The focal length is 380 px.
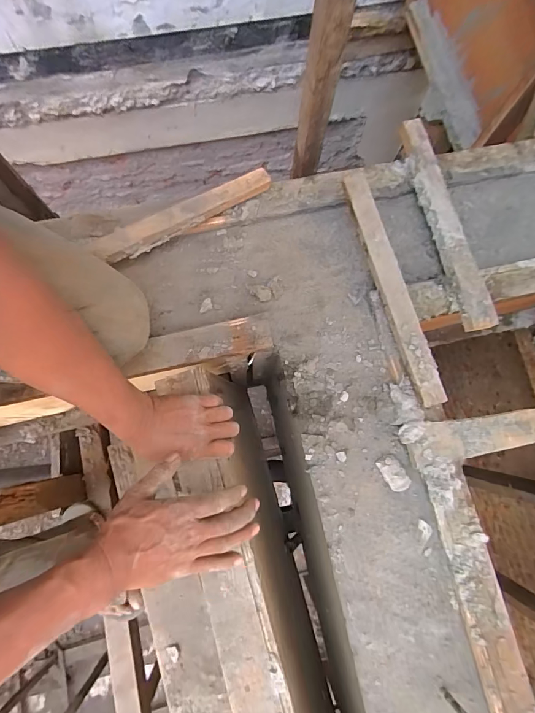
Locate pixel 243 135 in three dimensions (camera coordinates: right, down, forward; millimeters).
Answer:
(-99, -925, 1574)

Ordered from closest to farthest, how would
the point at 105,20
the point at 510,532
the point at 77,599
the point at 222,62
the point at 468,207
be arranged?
the point at 77,599 < the point at 468,207 < the point at 105,20 < the point at 222,62 < the point at 510,532

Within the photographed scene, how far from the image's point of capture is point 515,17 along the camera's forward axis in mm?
837

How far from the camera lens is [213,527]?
39.8 centimetres

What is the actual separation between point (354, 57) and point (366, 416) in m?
1.340

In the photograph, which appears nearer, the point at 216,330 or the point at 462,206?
the point at 216,330

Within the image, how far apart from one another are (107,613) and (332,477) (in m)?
0.622

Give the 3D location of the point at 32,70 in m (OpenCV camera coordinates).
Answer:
(-0.727, -0.882, 1.163)

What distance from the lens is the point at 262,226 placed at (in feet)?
1.909

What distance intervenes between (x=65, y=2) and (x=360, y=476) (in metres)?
1.396

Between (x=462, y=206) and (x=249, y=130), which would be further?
(x=249, y=130)

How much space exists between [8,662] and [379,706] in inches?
16.44

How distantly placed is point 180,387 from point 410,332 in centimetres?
32.3

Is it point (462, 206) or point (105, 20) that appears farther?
point (105, 20)

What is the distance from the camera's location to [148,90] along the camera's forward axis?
4.275 feet

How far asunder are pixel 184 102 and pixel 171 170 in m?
0.358

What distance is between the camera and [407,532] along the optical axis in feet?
1.646

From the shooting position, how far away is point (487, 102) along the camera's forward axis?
3.165ft

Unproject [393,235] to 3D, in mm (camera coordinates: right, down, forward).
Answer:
(197, -190, 590)

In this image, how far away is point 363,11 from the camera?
3.755ft

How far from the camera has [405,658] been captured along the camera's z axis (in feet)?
1.540

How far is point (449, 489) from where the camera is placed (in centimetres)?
49.0

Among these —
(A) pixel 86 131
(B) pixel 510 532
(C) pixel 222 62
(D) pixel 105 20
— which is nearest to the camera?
(D) pixel 105 20
